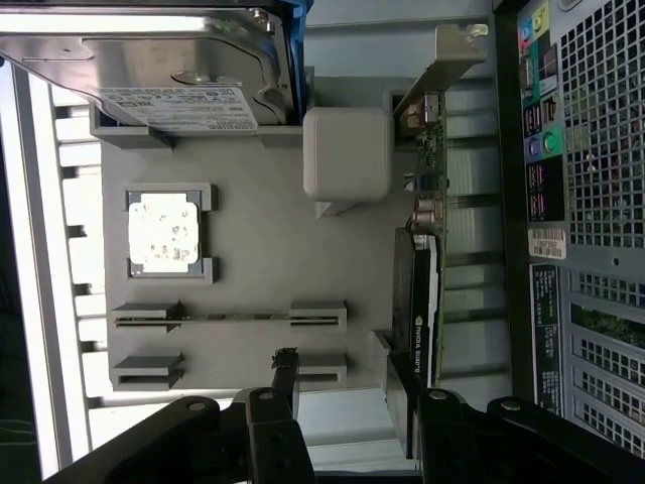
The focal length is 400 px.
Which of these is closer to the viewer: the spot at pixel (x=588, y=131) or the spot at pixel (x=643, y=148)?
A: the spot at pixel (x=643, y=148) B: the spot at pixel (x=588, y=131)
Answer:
A
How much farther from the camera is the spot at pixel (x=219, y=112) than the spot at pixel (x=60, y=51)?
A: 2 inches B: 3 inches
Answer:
B
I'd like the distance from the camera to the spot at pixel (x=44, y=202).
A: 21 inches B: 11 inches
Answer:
B
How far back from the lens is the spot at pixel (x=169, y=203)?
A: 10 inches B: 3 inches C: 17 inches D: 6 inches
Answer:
A
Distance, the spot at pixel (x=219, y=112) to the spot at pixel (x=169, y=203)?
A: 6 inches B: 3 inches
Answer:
B
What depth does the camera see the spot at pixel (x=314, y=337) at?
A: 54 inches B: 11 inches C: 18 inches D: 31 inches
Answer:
B
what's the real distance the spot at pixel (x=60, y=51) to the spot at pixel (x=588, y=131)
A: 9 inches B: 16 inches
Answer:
A
